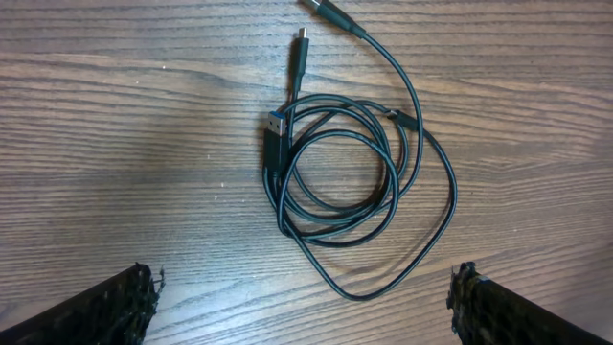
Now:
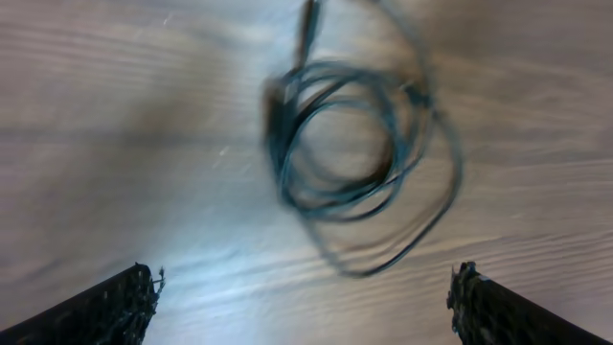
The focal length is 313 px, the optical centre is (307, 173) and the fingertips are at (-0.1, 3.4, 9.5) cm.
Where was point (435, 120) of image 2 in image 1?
[425, 142]
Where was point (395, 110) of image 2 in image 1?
[385, 135]
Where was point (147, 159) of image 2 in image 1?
[149, 196]
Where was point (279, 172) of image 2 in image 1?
[277, 200]
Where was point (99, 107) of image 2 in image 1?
[102, 150]
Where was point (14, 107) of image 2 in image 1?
[22, 158]
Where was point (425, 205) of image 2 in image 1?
[422, 225]
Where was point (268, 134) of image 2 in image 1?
[265, 165]
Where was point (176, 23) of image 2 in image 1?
[175, 66]
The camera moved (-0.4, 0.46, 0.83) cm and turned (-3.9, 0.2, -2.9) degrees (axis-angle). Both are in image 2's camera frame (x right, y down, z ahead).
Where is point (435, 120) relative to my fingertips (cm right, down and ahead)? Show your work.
In image 1: (425, 142)
Lens distortion: small
Corrected for the turn = (425, 142) rotated by (3.9, -0.2, 2.9) degrees = (427, 126)
Disparity in x = 427 - 435 = -8 px, too small to triangulate
Depth by eye ≈ 25.4 cm
Right of the camera = (x - centre x) * depth / focal length = (435 - 307) * 25.4 / 313 = 10.4 cm
Down from the camera = (y - centre y) * depth / focal length = (120 - 173) * 25.4 / 313 = -4.3 cm
Offset = (right, down, depth) - fingertips = (10.4, -4.3, 25.4) - (-0.1, 3.4, 9.5) = (10.5, -7.7, 15.9) cm
If I closed now, would that point be between the fingertips? no
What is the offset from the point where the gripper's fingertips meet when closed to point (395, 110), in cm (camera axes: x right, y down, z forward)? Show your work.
In image 1: (385, 135)
Lens distortion: small
Corrected for the turn = (385, 135) rotated by (3.9, -0.2, 2.9) degrees = (387, 117)
Disparity in x = 387 - 395 = -8 px, too small to triangulate
Depth by eye ≈ 24.2 cm
Right of the camera = (x - centre x) * depth / focal length = (395 - 307) * 24.2 / 313 = 6.8 cm
Down from the camera = (y - centre y) * depth / focal length = (110 - 173) * 24.2 / 313 = -4.9 cm
Offset = (right, down, depth) - fingertips = (6.8, -4.9, 24.2) - (-0.1, 3.4, 9.5) = (6.9, -8.3, 14.7) cm
If I closed now, would that point be between the fingertips? no
